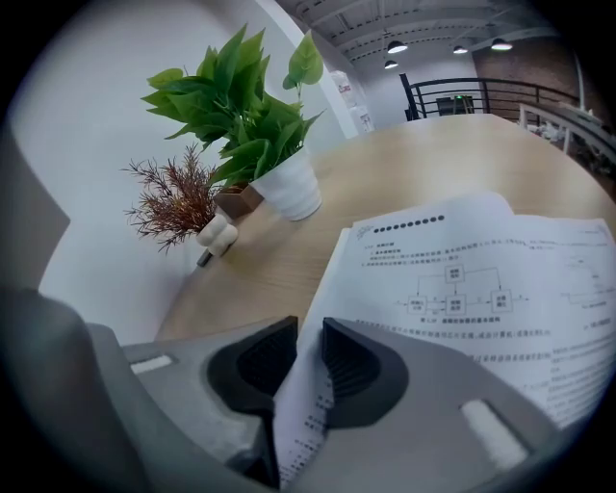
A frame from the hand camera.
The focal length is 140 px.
[request] Estimate, in the real 3D scene, the distance from point column 393, row 298 to point column 425, row 305. (Unit: centimeters)
[reply] 2.5 centimeters
[request] Estimate, in the real 3D scene, the distance from point column 331, row 111 to point column 269, row 244. (Unit: centimeters)
[reply] 114.0 centimeters
[request] Estimate, in the real 3D scene, the distance from point column 383, row 156 to point column 410, row 263. (Unit: centimeters)
[reply] 27.0 centimeters
[request] depth check: point column 331, row 111 vs point column 343, row 310, which is farther
[reply] Point column 331, row 111
[request] Camera-to-point column 425, row 305 range? (Unit: centimeters)
[reply] 8.3 centimeters
[request] Nearer to camera: point column 383, row 156, or point column 410, row 263?
[reply] Point column 410, row 263
